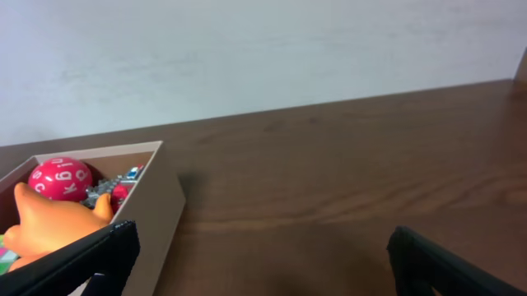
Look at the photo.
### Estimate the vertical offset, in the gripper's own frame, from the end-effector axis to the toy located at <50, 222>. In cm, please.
10.2 cm down

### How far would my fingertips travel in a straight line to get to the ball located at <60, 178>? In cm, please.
32.7 cm

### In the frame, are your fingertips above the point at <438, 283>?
yes

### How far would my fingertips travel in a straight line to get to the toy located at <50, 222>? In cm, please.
26.3 cm

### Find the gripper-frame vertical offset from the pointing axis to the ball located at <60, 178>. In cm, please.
9.6 cm down

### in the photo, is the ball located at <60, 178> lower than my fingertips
no

